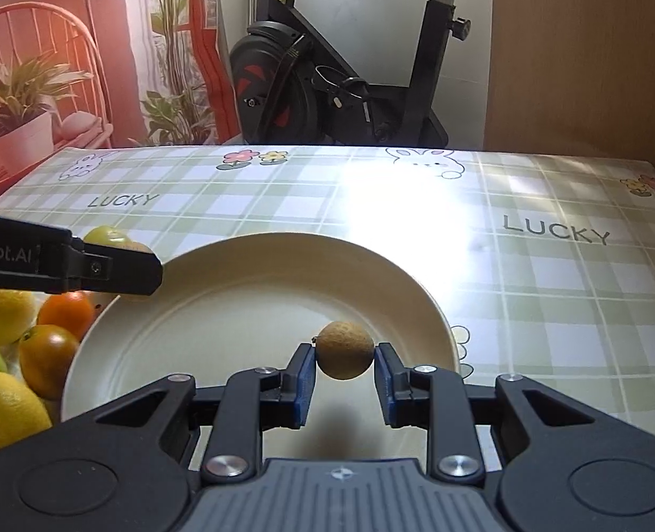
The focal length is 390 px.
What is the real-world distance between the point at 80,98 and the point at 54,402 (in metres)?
0.715

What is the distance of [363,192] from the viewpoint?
330 millimetres

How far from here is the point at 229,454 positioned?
6.1cm

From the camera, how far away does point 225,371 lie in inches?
7.75

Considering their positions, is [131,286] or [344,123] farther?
[344,123]

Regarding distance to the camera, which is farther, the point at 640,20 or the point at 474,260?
the point at 640,20

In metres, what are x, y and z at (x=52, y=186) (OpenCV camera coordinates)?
(-0.373, -0.104, 0.434)

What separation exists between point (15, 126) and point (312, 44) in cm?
79.8

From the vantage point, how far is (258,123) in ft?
4.138

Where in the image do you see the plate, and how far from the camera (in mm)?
(250,277), 242 mm

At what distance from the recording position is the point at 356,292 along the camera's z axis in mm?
221

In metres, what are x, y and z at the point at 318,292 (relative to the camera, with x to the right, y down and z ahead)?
(-0.005, 0.015, 0.231)

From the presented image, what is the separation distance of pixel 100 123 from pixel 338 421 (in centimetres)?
81.4

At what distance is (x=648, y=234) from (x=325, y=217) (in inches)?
10.78

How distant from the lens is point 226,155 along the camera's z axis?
0.428 meters

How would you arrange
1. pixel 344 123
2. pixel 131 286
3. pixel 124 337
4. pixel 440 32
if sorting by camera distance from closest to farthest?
pixel 131 286, pixel 124 337, pixel 440 32, pixel 344 123

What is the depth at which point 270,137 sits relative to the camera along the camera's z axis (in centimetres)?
127.7

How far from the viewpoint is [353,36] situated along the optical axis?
119.3 centimetres
